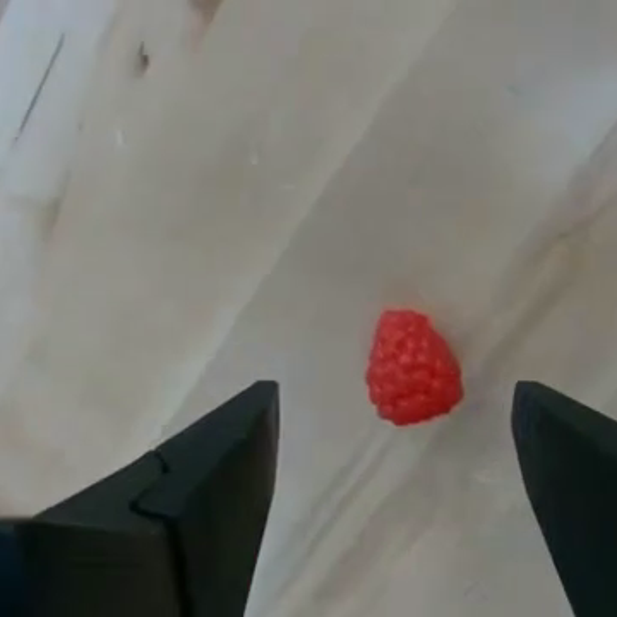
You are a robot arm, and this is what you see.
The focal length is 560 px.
Q1. Could you estimate how far the red raspberry located at <415, 388> is from the camera in centimeters?
A1. About 13.4 centimetres from the camera.

Q2. Can I get the width of the red raspberry located at <415, 388> in centimeters?
A2. About 2.2 centimetres, judging by the image.

